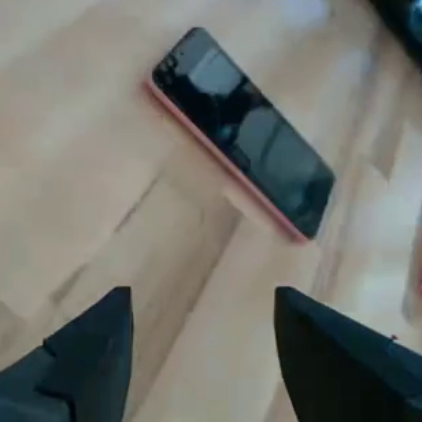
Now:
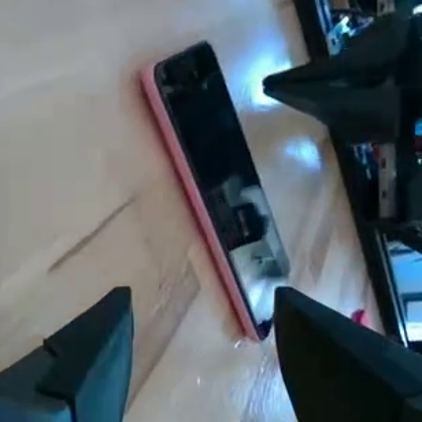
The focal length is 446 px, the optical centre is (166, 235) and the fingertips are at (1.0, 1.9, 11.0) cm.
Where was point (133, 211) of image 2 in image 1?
[166, 178]
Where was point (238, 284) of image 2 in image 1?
[277, 206]
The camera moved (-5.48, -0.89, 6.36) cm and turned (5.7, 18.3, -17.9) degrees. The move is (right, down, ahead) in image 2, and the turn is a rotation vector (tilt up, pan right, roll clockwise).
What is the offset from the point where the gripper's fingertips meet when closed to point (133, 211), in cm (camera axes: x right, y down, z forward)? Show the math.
Same point in image 1: (166, 178)
Lens distortion: small
Corrected for the turn = (166, 178) rotated by (-5.7, -18.3, 17.9) degrees = (33, 201)
Disparity in x = 33 − 133 = -100 px
Pixels from centre = 33 − 166 = -133 px
Depth = (focal length × move right − pixels from centre × move ahead) ÷ disparity = (446 × (-5.48) − (-133) × 6.36) ÷ (-100) = (-2444.08 − (-845.88)) ÷ (-100) = -1598.2 ÷ (-100) = 16.0 cm
Right of the camera = (x − centre x) × depth ÷ focal length = (133 − 166) × 16.0 ÷ 446 = -1.2 cm
Down from the camera = (y − centre y) × depth ÷ focal length = (211 − 235) × 16.0 ÷ 446 = -0.9 cm
Offset = (right, down, depth) − fingertips = (-1.2, -0.9, 16.0) − (1.0, 1.9, 11.0) = (-2.2, -2.8, 5.0) cm
Would closing now pinch that exact spot? no
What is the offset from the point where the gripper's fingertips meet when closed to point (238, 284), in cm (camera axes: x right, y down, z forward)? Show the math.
Same point in image 1: (277, 206)
Lens distortion: small
Corrected for the turn = (277, 206) rotated by (-5.7, -18.3, 17.9) degrees = (131, 263)
Disparity in x = 131 − 238 = -107 px
Pixels from centre = 131 − 166 = -35 px
Depth = (focal length × move right − pixels from centre × move ahead) ÷ disparity = (446 × (-5.48) − (-35) × 6.36) ÷ (-107) = (-2444.08 − (-222.6)) ÷ (-107) = -2221.48 ÷ (-107) = 20.8 cm
Right of the camera = (x − centre x) × depth ÷ focal length = (238 − 166) × 20.8 ÷ 446 = 3.4 cm
Down from the camera = (y − centre y) × depth ÷ focal length = (284 − 235) × 20.8 ÷ 446 = 2.3 cm
Offset = (right, down, depth) − fingertips = (3.4, 2.3, 20.8) − (1.0, 1.9, 11.0) = (2.4, 0.4, 9.8) cm
Would closing now pinch that exact spot? no
